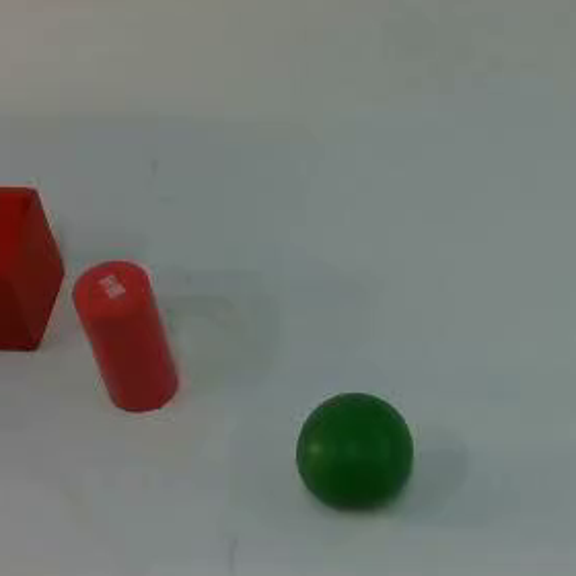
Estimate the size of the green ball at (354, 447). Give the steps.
Physical span ≈ 4.2 cm
Edge pixels: (354, 393), (354, 509)
Span in pixels = 509 - 393 = 116 px
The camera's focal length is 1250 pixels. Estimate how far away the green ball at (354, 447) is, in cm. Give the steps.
Distance = focal length · physical span / span in pixels = 1250 · 4.2 / 116 = 45.3 cm
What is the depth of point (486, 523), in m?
0.47
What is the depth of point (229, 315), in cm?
53.8
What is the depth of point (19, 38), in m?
0.68
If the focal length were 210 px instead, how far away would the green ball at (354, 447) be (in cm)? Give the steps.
Distance = focal length · physical span / span in pixels = 210 · 4.2 / 116 = 7.6 cm
